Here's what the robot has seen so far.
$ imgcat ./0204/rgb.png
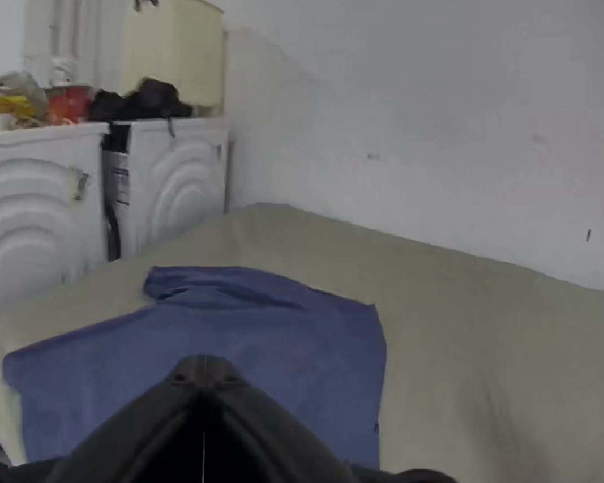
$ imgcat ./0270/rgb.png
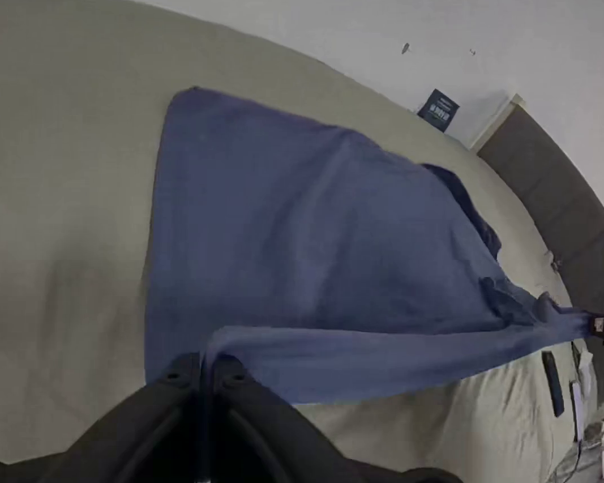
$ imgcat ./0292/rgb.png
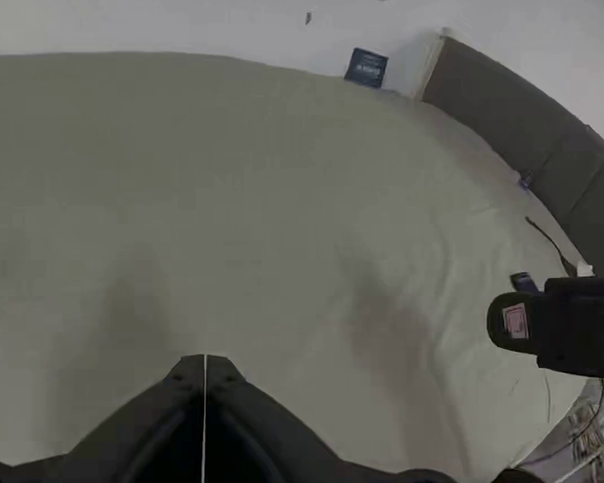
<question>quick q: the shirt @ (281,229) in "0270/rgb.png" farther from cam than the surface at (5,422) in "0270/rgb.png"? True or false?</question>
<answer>True</answer>
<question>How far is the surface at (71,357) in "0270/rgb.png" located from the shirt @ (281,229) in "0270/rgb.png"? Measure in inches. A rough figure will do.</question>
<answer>8</answer>
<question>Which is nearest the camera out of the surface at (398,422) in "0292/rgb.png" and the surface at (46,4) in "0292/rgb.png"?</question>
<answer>surface at (398,422) in "0292/rgb.png"</answer>
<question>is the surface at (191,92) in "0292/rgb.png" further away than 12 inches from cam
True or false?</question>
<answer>True</answer>
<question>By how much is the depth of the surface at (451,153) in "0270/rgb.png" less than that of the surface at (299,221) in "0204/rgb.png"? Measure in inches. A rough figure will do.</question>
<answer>8</answer>
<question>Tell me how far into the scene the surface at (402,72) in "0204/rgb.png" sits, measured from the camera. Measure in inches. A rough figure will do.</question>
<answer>43</answer>
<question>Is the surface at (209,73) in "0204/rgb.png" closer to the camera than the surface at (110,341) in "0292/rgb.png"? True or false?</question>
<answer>False</answer>
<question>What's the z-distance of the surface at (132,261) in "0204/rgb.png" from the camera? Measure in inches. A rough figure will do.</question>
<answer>27</answer>
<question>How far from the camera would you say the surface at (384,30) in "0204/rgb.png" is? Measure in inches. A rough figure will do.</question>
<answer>42</answer>
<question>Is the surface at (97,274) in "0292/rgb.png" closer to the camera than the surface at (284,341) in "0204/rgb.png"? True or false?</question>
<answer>True</answer>
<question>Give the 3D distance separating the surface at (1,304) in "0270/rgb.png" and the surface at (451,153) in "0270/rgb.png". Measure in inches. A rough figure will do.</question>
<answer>45</answer>
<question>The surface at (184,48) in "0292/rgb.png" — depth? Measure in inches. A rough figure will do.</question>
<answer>35</answer>
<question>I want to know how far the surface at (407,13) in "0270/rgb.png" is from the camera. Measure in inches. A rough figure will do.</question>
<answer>34</answer>
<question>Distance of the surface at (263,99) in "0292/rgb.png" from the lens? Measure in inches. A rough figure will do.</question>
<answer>26</answer>
